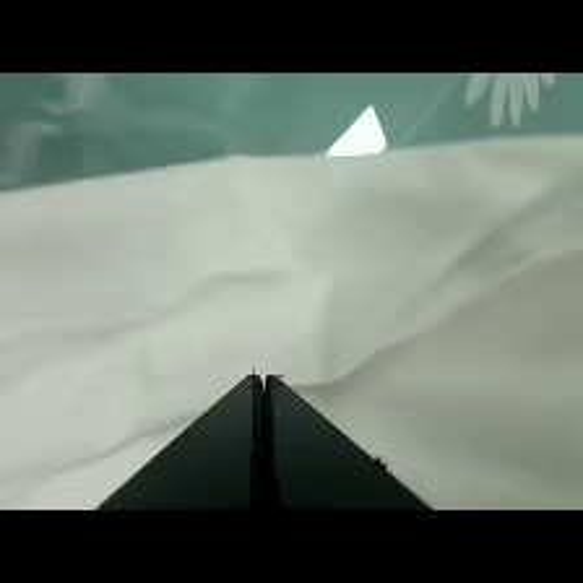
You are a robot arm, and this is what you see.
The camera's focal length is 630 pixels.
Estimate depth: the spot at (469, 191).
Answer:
About 361 millimeters
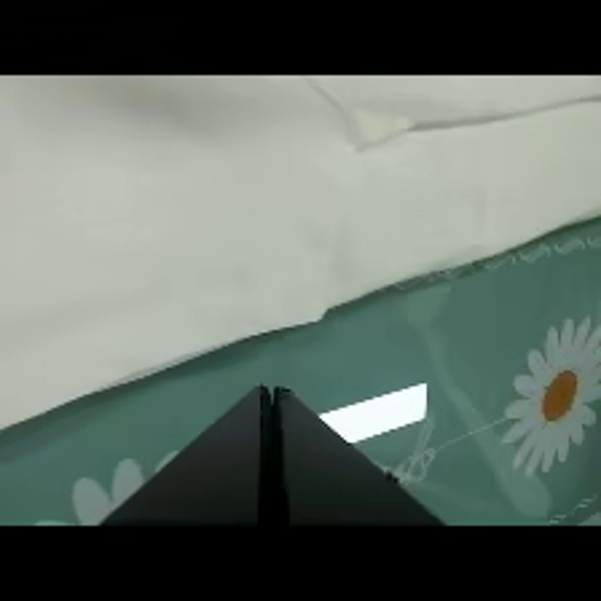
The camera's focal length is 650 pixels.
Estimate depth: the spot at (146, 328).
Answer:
About 272 millimeters
